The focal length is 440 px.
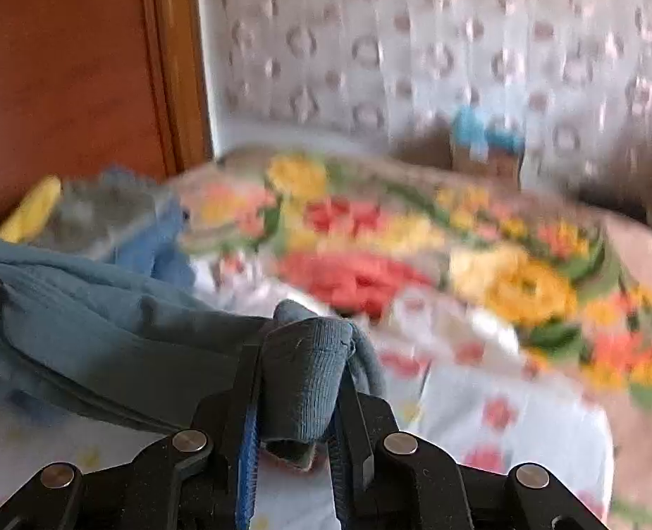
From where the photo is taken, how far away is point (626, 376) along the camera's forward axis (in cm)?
68.3

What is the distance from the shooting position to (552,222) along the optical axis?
113.8cm

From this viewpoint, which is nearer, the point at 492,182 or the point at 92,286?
the point at 92,286

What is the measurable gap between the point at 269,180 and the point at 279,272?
0.435 meters

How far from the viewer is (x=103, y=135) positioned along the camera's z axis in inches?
40.64

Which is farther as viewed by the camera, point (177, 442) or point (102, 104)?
point (102, 104)

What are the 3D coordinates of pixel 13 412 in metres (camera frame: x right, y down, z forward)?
(-0.302, 0.150, 0.328)

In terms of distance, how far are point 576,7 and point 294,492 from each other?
75.17 inches

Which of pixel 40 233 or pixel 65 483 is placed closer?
pixel 65 483

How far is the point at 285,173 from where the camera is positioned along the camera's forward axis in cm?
132.4

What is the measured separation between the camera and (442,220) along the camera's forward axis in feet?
3.752

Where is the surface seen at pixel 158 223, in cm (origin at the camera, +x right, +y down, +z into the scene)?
(-16.7, -4.1, 41.2)

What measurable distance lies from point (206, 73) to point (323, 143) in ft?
2.470

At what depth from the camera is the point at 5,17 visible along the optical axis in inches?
24.89

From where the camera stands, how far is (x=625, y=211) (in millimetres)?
1556

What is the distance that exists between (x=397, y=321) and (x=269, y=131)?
5.782ft

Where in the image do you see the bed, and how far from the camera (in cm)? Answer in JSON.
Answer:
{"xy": [549, 420], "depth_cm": 34.1}

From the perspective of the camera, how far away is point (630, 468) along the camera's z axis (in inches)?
20.61
